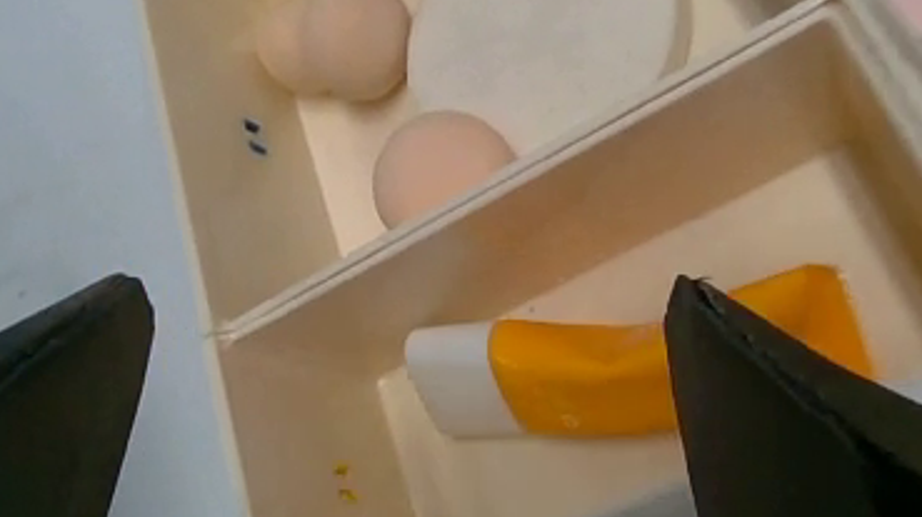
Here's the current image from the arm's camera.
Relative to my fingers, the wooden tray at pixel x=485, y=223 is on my right.
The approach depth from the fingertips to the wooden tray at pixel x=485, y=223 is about 0.06 m.
